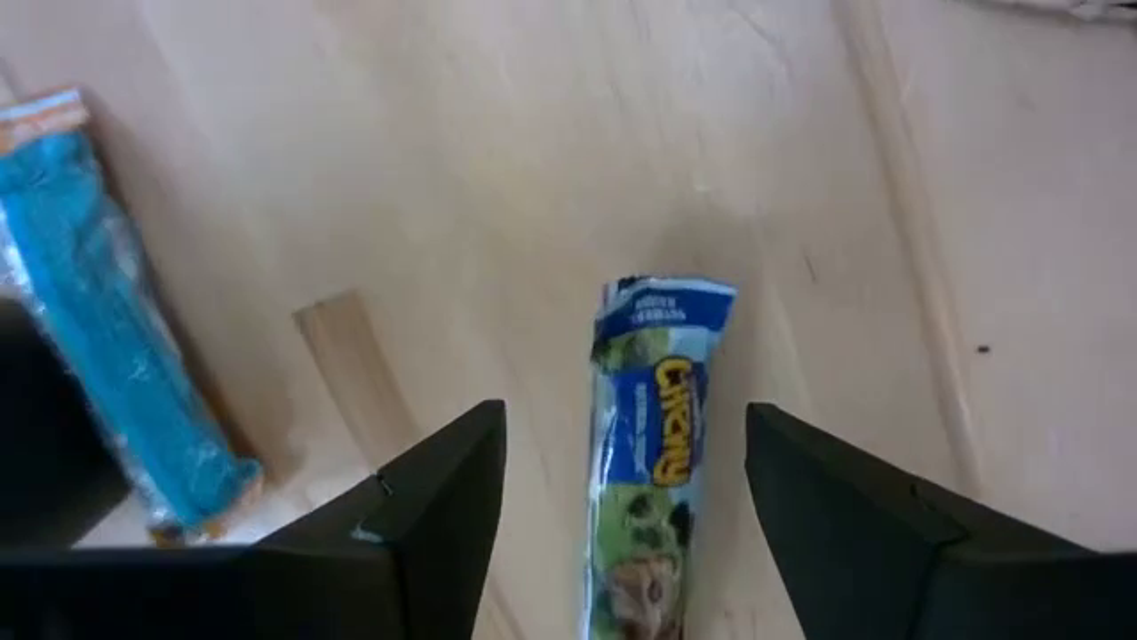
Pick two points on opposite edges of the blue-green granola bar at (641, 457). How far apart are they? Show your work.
Physical size: about 2.6 cm
Endpoints: (592, 450), (699, 467)
Apparent size = sqrt((699 - 592)^2 + (467 - 450)^2) = 108 px
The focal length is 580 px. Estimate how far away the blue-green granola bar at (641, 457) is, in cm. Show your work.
Distance from the camera = focal length * physical size / apparent size = 580 * 2.6 / 108 = 14.0 cm
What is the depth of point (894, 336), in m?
0.142
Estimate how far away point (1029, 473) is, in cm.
14.6
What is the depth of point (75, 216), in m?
0.151
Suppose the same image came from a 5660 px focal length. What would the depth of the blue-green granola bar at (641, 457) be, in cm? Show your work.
Distance from the camera = focal length * physical size / apparent size = 5660 * 2.6 / 108 = 136.3 cm
